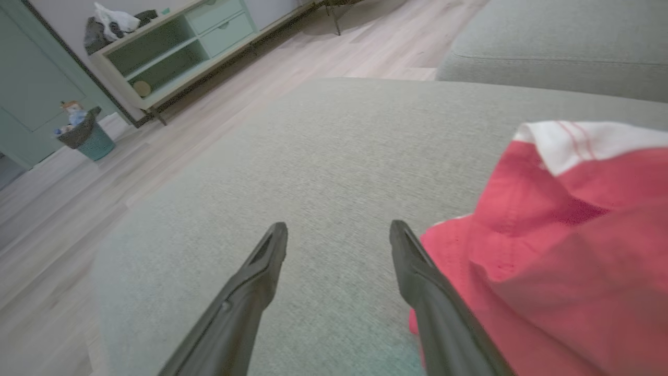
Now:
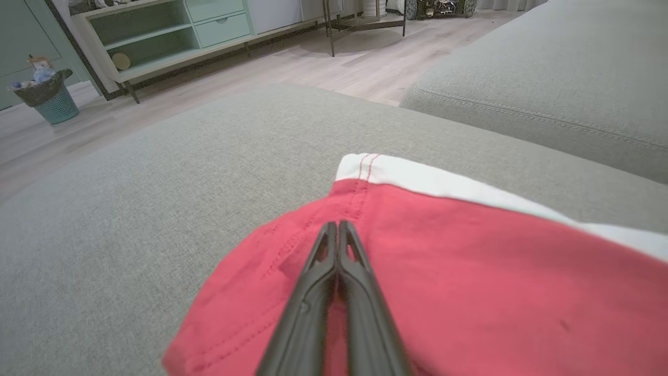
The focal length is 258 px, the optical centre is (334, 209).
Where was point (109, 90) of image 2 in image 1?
[137, 117]
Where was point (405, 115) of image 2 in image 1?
[461, 90]
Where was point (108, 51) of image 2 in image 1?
[129, 81]
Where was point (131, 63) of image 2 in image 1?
[151, 88]
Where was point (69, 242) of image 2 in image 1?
[188, 273]
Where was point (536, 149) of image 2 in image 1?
[618, 103]
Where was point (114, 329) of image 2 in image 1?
[269, 346]
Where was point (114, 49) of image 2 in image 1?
[133, 78]
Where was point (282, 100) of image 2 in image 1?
[326, 99]
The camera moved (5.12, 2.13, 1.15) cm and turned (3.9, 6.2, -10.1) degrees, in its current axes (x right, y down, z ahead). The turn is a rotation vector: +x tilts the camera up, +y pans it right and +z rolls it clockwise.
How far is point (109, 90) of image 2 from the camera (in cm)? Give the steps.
Match in image 1: (137, 117)
Lens distortion: too large to triangulate
Depth ≈ 171.5 cm
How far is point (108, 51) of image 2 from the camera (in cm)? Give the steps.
Match in image 1: (129, 81)
Lens distortion: too large to triangulate
Depth ≈ 150.5 cm
